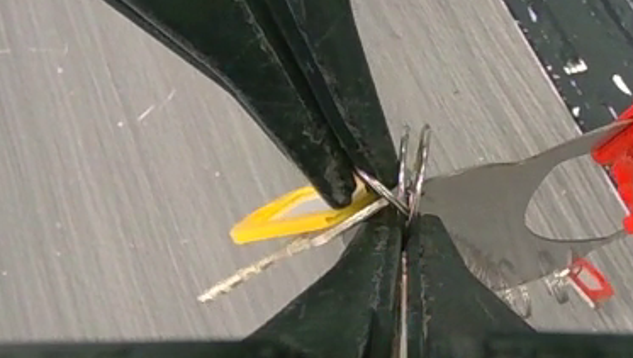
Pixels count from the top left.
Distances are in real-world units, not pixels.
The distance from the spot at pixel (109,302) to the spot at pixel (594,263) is 34.4 cm.
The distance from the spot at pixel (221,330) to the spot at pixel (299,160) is 40.0 cm.
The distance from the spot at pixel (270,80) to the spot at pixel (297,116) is 0.8 cm.
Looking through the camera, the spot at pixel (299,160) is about 11.7 cm away.
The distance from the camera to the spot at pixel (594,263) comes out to 38.2 cm.
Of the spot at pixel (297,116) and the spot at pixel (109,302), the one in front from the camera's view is the spot at pixel (297,116).
